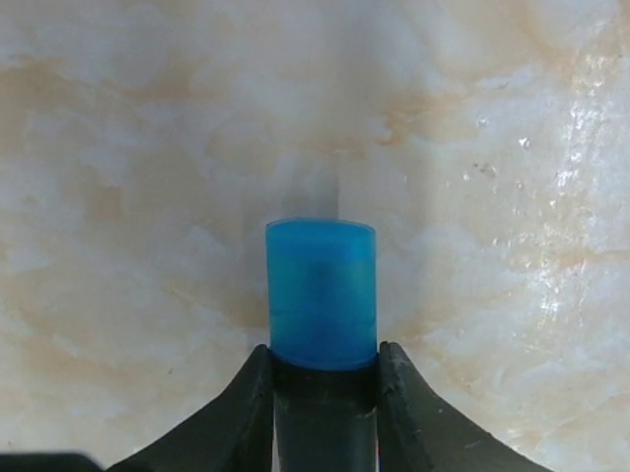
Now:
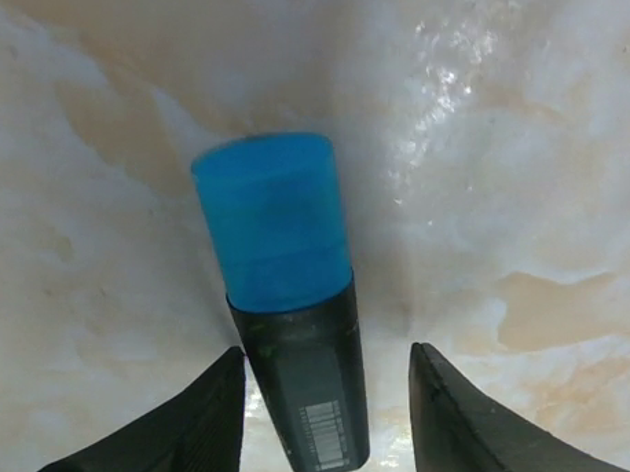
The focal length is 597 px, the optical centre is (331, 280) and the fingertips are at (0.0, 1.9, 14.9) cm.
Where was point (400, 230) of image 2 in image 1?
[540, 371]
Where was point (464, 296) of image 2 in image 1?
[617, 402]
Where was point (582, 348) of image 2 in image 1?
out of view
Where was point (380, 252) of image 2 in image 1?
[529, 391]
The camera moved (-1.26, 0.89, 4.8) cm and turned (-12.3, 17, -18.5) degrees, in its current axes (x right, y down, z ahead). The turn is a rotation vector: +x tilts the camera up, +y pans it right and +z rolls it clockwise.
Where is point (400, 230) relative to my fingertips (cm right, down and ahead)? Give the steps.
In image 1: (540, 371)
Lens distortion: small
Without the rotation = (540, 371) rotated by (12.3, -17, 18.5) degrees = (339, 272)
Parallax in x = 339 − 400 = -61 px
Pixels from centre = 339 − 331 = 8 px
Depth = (focal length × move right − pixels from centre × move ahead) ÷ parallax = (597 × (-1.26) − 8 × 4.8) ÷ (-61) = (-752.22 − 38.4) ÷ (-61) = -790.62 ÷ (-61) = 13.0 cm
Right of the camera = (x − centre x) × depth ÷ focal length = (400 − 331) × 13.0 ÷ 597 = 1.5 cm
Down from the camera = (y − centre y) × depth ÷ focal length = (230 − 280) × 13.0 ÷ 597 = -1.1 cm
From the fingertips = (right, down, depth) − fingertips = (1.5, -1.1, 13.0) − (0.0, 1.9, 14.9) = (1.5, -3.0, -1.9) cm
If I closed now, would that point be between the fingertips? no
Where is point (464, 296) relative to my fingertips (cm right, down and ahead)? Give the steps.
In image 1: (617, 402)
Lens distortion: small
Without the rotation = (617, 402) rotated by (12.3, -17, 18.5) degrees = (391, 317)
Parallax in x = 391 − 464 = -73 px
Pixels from centre = 391 − 331 = 60 px
Depth = (focal length × move right − pixels from centre × move ahead) ÷ parallax = (597 × (-1.26) − 60 × 4.8) ÷ (-73) = (-752.22 − 288) ÷ (-73) = -1040.22 ÷ (-73) = 14.2 cm
Right of the camera = (x − centre x) × depth ÷ focal length = (464 − 331) × 14.2 ÷ 597 = 3.2 cm
Down from the camera = (y − centre y) × depth ÷ focal length = (296 − 280) × 14.2 ÷ 597 = 0.4 cm
From the fingertips = (right, down, depth) − fingertips = (3.2, 0.4, 14.2) − (0.0, 1.9, 14.9) = (3.2, -1.5, -0.7) cm
If I closed now, would that point be between the fingertips? maybe
